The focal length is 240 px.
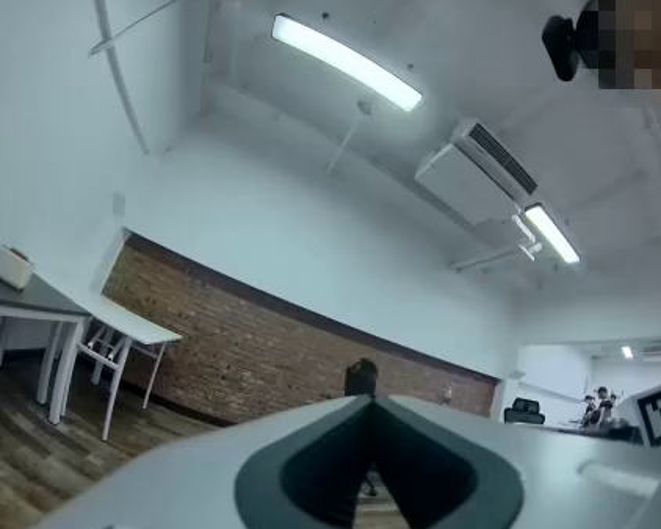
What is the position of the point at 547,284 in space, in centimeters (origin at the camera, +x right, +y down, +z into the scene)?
(343.6, 25.2, 284.9)

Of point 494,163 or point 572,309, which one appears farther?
point 572,309

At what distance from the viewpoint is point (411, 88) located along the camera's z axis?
135.9 cm

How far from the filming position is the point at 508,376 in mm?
2904

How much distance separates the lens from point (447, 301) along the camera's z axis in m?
2.842

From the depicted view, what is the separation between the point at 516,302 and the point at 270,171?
13.803 feet

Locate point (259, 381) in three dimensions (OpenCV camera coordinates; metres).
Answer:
(-0.702, 1.088, 2.096)

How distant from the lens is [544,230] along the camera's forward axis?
1.777 m

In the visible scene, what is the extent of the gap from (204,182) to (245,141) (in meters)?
0.649

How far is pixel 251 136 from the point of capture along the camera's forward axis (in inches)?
98.46

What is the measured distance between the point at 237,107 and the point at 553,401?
22.516ft

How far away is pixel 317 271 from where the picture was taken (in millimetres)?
2398

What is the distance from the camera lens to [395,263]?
2707 mm

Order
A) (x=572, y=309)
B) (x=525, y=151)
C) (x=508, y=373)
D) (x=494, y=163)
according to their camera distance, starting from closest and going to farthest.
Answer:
(x=494, y=163) → (x=525, y=151) → (x=572, y=309) → (x=508, y=373)

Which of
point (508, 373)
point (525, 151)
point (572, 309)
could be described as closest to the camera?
point (525, 151)

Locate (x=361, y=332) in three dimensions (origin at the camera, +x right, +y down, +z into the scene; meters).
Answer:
(0.319, 0.736, 2.477)

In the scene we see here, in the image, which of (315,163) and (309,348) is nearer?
(309,348)

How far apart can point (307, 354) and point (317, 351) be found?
101mm

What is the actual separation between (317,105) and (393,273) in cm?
197.1

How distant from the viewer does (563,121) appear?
128.1 cm

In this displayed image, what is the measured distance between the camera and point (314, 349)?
2.318 m

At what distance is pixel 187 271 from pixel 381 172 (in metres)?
2.174
